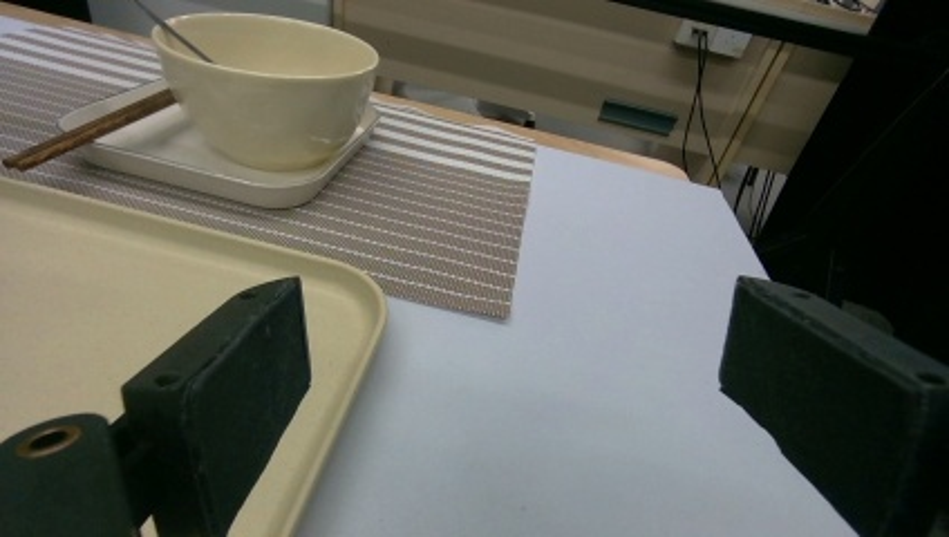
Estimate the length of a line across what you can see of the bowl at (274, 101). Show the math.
True size ~ 10.3 cm
Edges: (171, 91), (370, 91)
Size in pixels = 370 - 171 = 199 px
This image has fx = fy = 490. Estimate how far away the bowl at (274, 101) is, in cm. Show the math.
Distance = focal length * true size / size in pixels = 490 * 10.3 / 199 = 25.4 cm
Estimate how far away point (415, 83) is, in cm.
144.4
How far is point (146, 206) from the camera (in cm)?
24.3
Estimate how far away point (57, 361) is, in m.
0.164
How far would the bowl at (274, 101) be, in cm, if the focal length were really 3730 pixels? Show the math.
Distance = focal length * true size / size in pixels = 3730 * 10.3 / 199 = 193.1 cm
